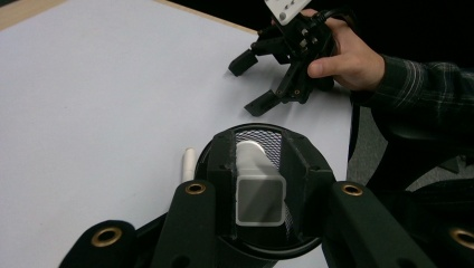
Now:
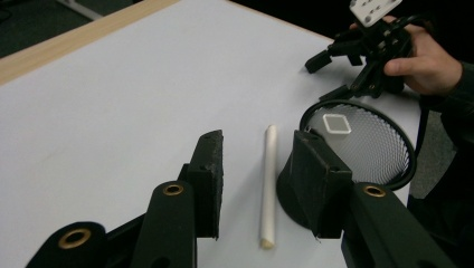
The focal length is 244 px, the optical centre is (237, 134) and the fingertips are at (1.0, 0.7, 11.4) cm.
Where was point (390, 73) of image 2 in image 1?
[314, 75]
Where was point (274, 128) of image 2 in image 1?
[192, 153]
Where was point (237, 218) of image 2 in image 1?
out of view
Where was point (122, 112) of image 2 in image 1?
out of view
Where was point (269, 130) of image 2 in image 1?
[187, 155]
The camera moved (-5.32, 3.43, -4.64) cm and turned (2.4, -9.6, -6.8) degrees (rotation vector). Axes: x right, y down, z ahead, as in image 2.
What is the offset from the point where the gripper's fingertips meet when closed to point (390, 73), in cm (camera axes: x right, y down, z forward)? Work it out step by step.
In image 1: (314, 75)
Lens distortion: small
Corrected for the turn = (314, 75) rotated by (-2.4, 9.6, 6.8) degrees = (367, 94)
Shift in x = 367 − 390 = -23 px
Pixels from centre = 367 − 237 = 130 px
Depth = (focal length × move right − pixels from centre × move ahead) ÷ shift = (244 × (-5.32) − 130 × (-4.64)) ÷ (-23) = (-1298.08 − (-603.2)) ÷ (-23) = -694.88 ÷ (-23) = 30.2 cm
Right of the camera ≈ 19.2 cm
Down from the camera ≈ -7.7 cm
Offset = (right, down, depth) − fingertips = (19.2, -7.7, 30.2) − (1.0, 0.7, 11.4) = (18.2, -8.4, 18.8) cm
Between the fingers? no
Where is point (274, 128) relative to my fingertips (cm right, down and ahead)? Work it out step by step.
In image 1: (192, 153)
Lens distortion: small
Corrected for the turn = (192, 153) rotated by (-2.4, 9.6, 6.8) degrees = (231, 160)
Shift in x = 231 − 274 = -43 px
Pixels from centre = 231 − 237 = -6 px
Depth = (focal length × move right − pixels from centre × move ahead) ÷ shift = (244 × (-5.32) − (-6) × (-4.64)) ÷ (-43) = (-1298.08 − 27.84) ÷ (-43) = -1325.92 ÷ (-43) = 30.8 cm
Right of the camera = (x − centre x) × depth ÷ focal length = (274 − 237) × 30.8 ÷ 244 = 4.7 cm
Down from the camera = (y − centre y) × depth ÷ focal length = (128 − 134) × 30.8 ÷ 244 = -0.8 cm
Offset = (right, down, depth) − fingertips = (4.7, -0.8, 30.8) − (1.0, 0.7, 11.4) = (3.7, -1.5, 19.4) cm
Between the fingers? no
